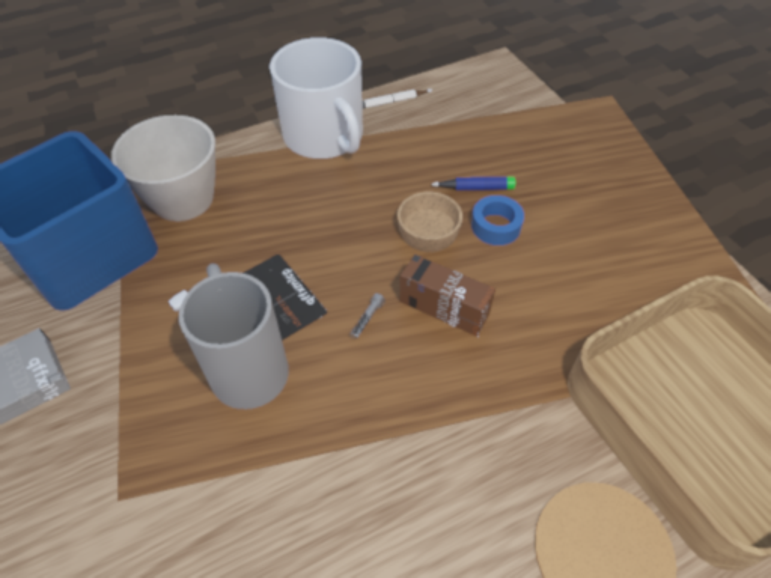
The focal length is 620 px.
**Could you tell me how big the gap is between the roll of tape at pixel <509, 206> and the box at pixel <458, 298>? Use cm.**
8 cm

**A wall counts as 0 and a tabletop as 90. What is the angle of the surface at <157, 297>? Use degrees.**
90°

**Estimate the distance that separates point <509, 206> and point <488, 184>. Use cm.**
4 cm

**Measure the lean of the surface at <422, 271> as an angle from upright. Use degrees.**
90°

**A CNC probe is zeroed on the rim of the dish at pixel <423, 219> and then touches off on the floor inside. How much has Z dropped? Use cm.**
2 cm

